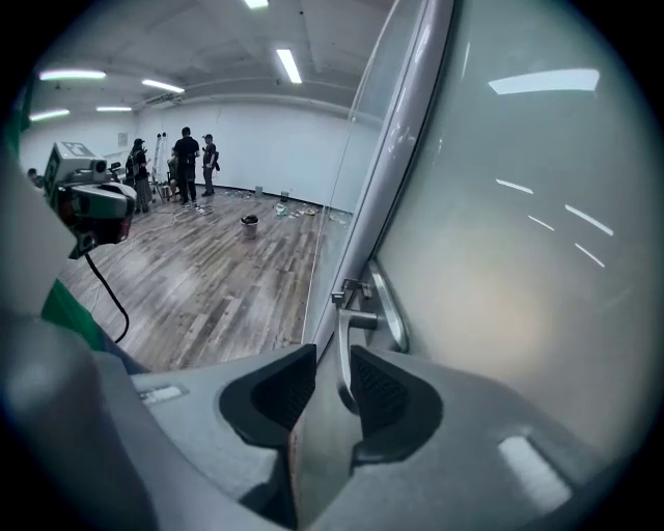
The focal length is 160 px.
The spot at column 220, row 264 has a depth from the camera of 152.7 cm.
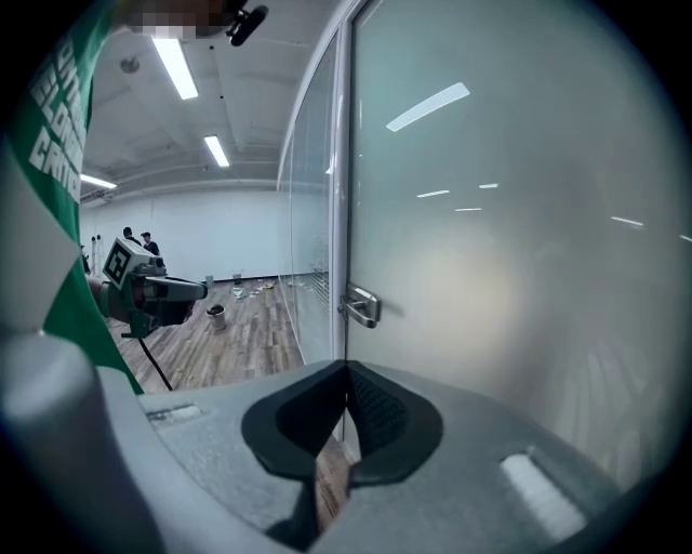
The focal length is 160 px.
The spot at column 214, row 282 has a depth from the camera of 373.4 cm.
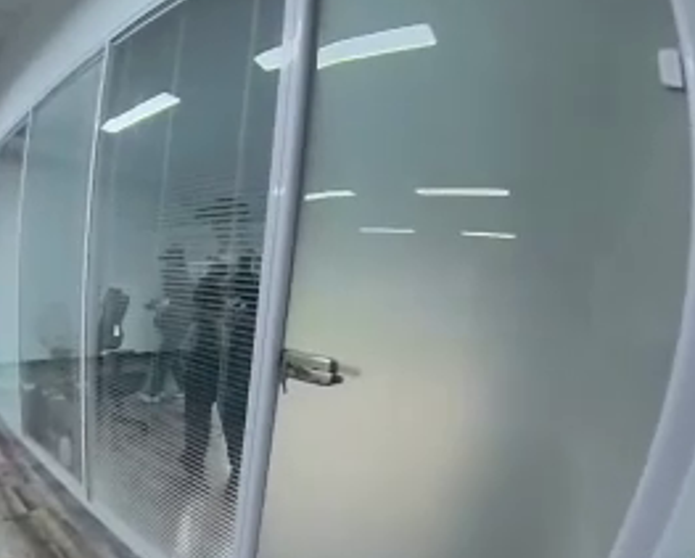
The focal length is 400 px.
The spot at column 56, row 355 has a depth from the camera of 166.3 cm.
